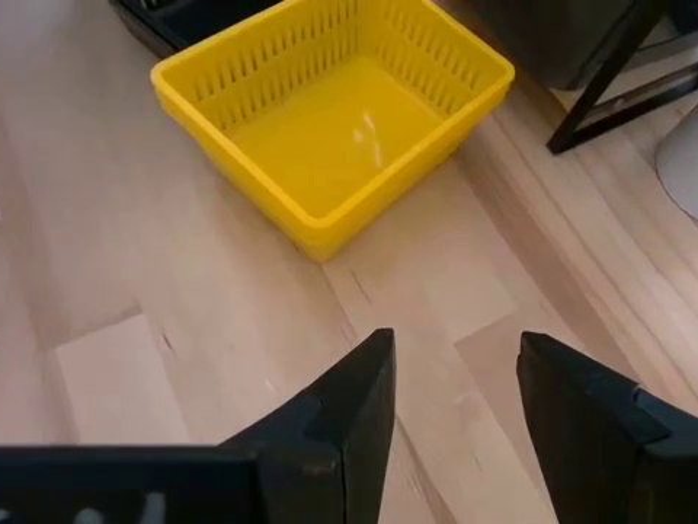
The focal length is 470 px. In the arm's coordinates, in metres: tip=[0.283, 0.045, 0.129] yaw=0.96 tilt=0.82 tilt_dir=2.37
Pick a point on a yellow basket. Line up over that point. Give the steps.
Yellow basket: at (329, 96)
Spot straight below the gripper: (392, 425)
Error right in the picture ≈ -0.048 m
Error up in the picture ≈ 0.207 m
Picture right, in the arm's axes = (cos(yaw), sin(yaw)) = (cos(0.96), sin(0.96)) = (0.574, 0.819)
Picture up, in the arm's axes = (-sin(yaw), cos(yaw)) = (-0.819, 0.574)
Move = error right · picture right + error up · picture up = -0.048 · (0.574, 0.819) + 0.207 · (-0.819, 0.574) = (-0.197, 0.080) m
Target = tip + move = (0.283, 0.045) + (-0.197, 0.080) = (0.086, 0.125) m
Length of the move = √((-0.197)² + 0.080²) = 0.213 m
Already lined up (within 0.02 m)? 0.213 ≥ 0.02, so no
